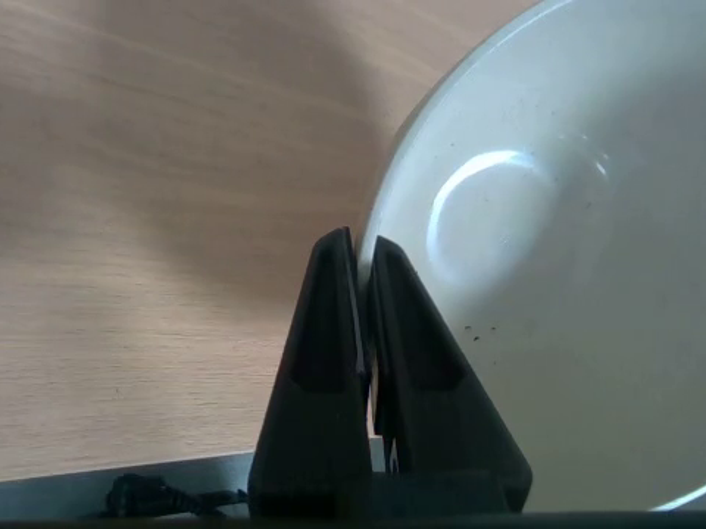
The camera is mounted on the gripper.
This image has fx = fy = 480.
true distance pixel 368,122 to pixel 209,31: 9.1 cm
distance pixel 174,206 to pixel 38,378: 7.6 cm
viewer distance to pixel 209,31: 20.8 cm
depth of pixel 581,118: 17.5 cm
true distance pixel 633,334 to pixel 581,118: 8.6 cm
